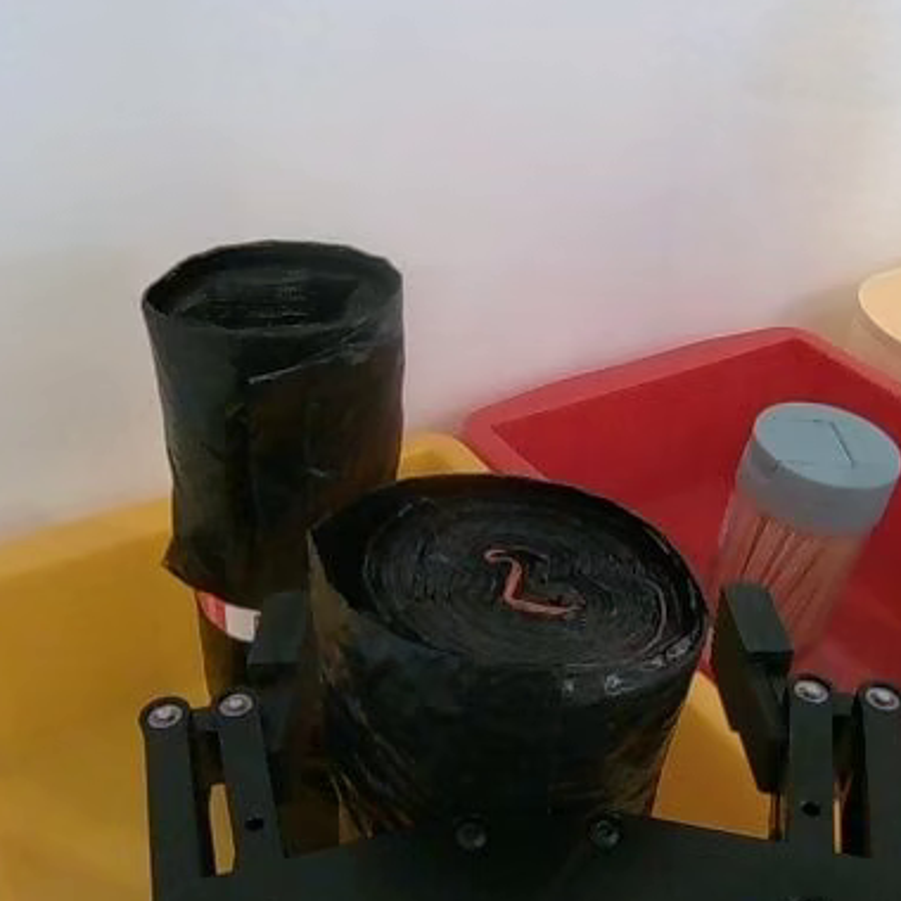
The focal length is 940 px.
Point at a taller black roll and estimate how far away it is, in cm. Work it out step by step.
Location: (271, 397)
Endpoints: (164, 432), (402, 410)
Span in the image = √((402 - 164)² + (432 - 410)²) = 239 px
Real span ≈ 4.7 cm
Depth = focal length × real span / span in the image = 940 × 4.7 / 239 = 18.5 cm
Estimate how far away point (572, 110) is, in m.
0.30
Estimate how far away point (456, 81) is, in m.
0.27
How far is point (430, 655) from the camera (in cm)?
11.5
